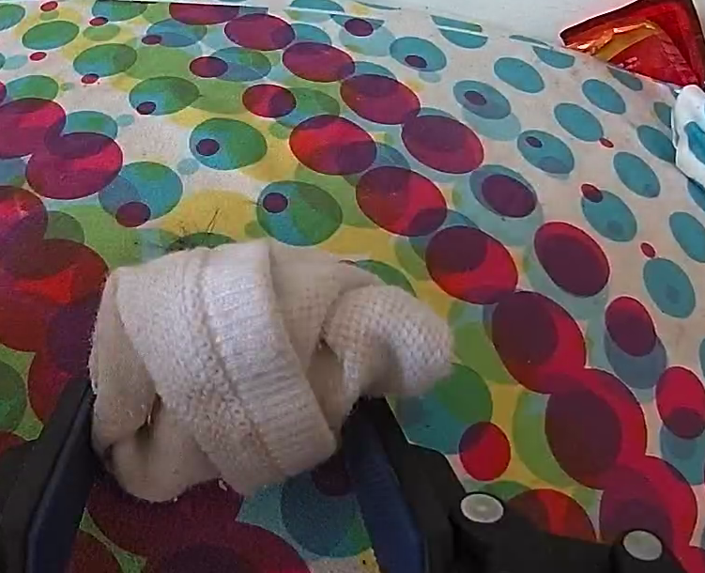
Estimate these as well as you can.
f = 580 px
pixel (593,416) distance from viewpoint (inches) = 5.7
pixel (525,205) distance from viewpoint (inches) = 7.3
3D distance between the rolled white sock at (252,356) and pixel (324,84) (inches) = 5.6
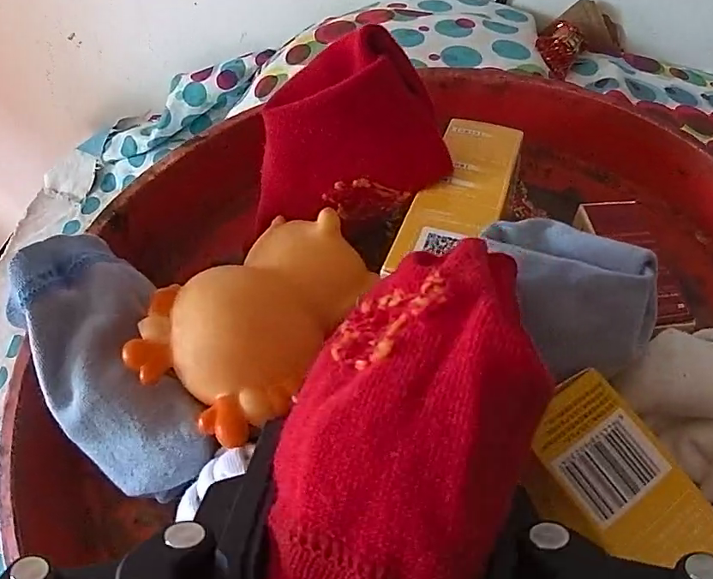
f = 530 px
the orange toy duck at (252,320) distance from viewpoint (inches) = 5.8
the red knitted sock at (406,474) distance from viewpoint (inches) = 2.9
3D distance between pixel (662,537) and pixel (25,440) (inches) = 7.6
